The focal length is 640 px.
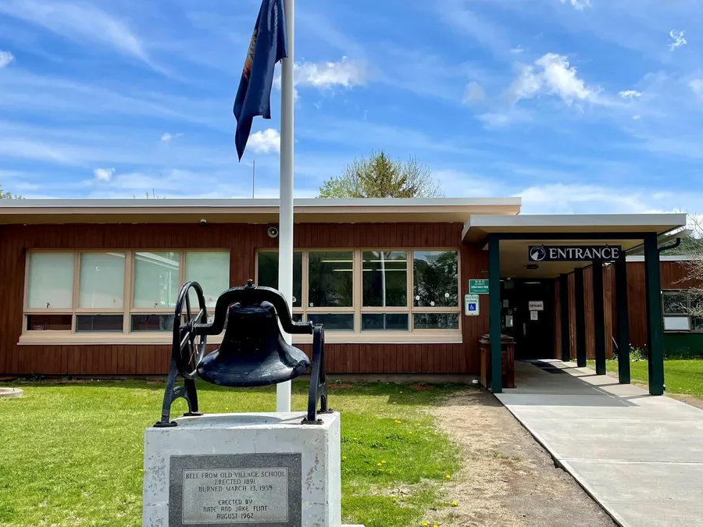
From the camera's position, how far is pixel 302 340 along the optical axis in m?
11.9

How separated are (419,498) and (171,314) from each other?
8.60 metres

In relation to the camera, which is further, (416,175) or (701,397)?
(416,175)

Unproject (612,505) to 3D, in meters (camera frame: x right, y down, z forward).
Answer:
(1.83, 1.70, 4.41)

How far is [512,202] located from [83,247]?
7.99 meters

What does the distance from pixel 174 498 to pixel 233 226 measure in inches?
364

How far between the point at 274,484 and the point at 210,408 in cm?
542

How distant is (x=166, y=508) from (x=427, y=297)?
356 inches

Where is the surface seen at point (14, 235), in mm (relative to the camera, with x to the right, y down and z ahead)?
(-6344, -531, 12455)

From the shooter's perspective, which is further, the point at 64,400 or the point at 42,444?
the point at 64,400

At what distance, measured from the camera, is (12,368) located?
1221 cm

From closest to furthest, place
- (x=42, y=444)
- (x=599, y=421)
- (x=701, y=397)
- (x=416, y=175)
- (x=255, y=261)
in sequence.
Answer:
(x=42, y=444), (x=599, y=421), (x=701, y=397), (x=255, y=261), (x=416, y=175)

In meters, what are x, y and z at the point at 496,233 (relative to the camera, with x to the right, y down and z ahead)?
(2.33, -0.49, 10.19)

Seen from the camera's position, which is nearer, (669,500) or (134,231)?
(669,500)

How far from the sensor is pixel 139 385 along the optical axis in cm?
1118

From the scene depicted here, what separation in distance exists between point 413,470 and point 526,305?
44.1ft

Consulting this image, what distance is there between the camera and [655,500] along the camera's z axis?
453 centimetres

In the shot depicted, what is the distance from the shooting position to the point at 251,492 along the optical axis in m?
3.25

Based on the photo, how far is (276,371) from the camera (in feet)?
11.8

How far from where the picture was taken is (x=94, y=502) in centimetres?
453

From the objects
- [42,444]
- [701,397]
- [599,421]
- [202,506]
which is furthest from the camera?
[701,397]

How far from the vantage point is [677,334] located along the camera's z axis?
18.5 meters

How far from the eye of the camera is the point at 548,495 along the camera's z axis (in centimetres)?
477
